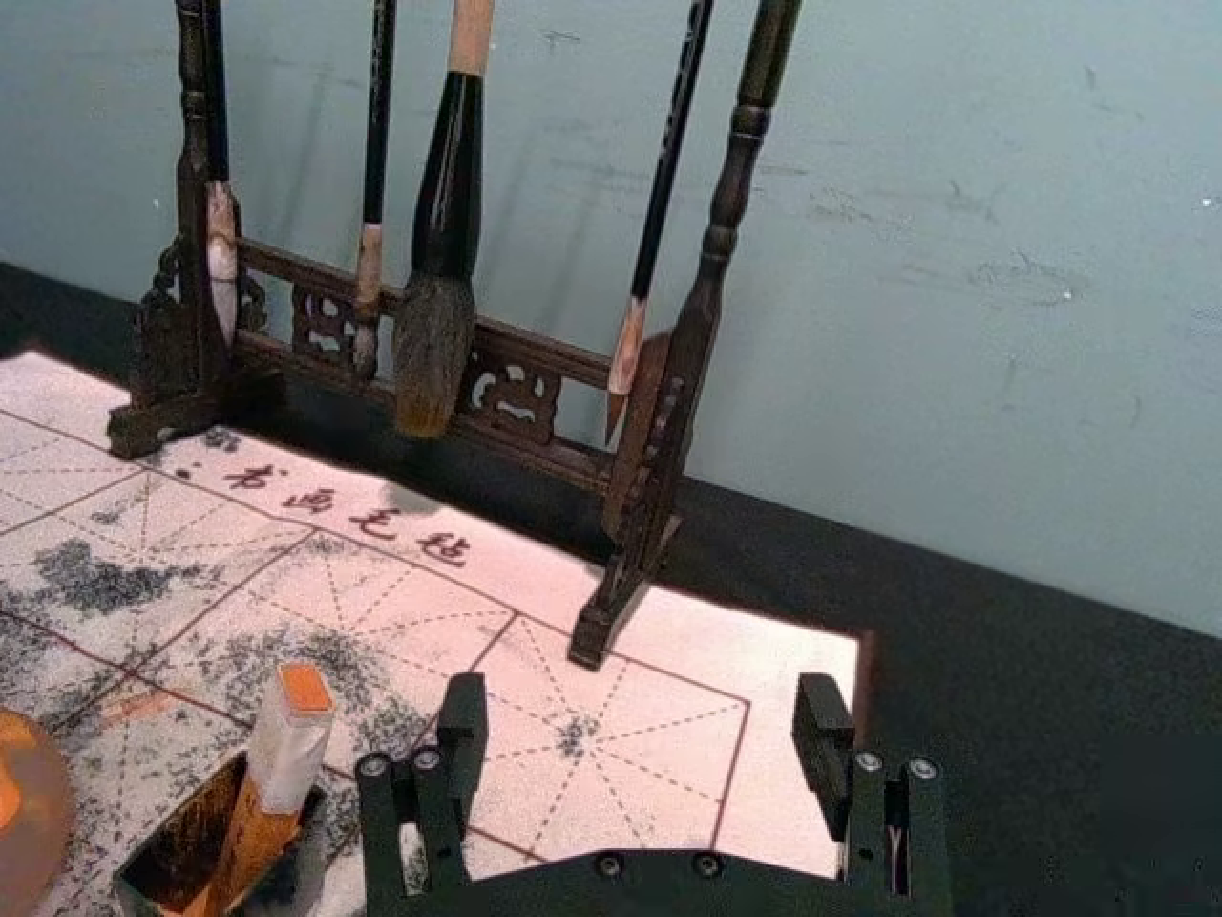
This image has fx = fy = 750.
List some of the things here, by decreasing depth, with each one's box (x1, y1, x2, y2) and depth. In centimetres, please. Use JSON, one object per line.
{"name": "dark wooden brush stand", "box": [109, 0, 800, 669], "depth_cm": 38.0}
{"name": "calligraphy brush", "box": [202, 0, 239, 348], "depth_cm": 34.0}
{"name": "calligraphy brush", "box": [353, 0, 397, 380], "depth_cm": 31.4}
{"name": "calligraphy brush", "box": [393, 0, 495, 437], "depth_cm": 29.0}
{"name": "white calligraphy felt mat", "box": [0, 353, 859, 917], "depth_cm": 28.2}

